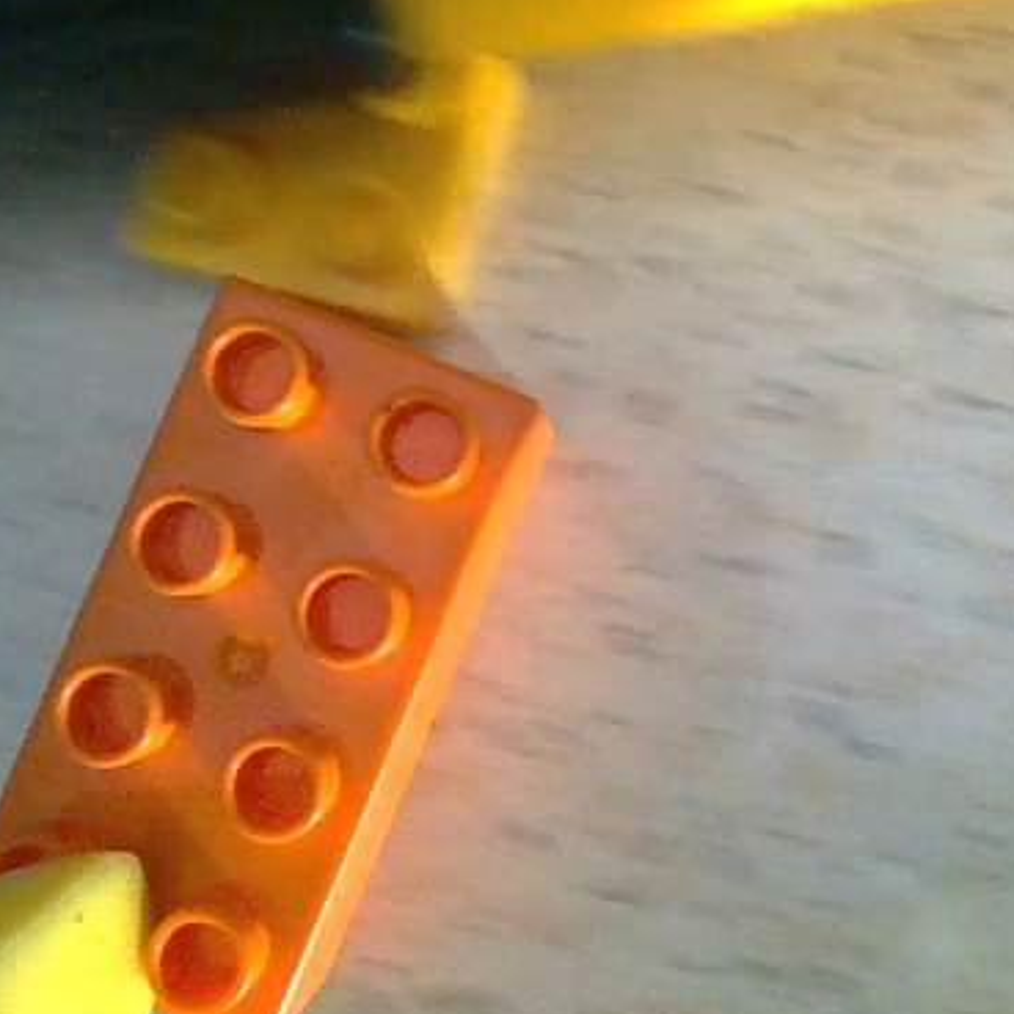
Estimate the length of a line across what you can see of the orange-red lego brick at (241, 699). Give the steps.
True size ≈ 5.4 cm
Opposite edges: (154, 906), (394, 343)
Size in the image = sqrt((394 - 154)^2 + (906 - 343)^2) = 612 px
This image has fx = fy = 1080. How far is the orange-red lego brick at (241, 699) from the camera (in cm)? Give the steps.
Depth = focal length * true size / size in the image = 1080 * 5.4 / 612 = 9.5 cm
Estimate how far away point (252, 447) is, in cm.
9.6
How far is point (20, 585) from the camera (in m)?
0.116
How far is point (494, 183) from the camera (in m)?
0.117
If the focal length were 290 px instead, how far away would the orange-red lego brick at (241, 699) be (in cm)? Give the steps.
Depth = focal length * true size / size in the image = 290 * 5.4 / 612 = 2.6 cm
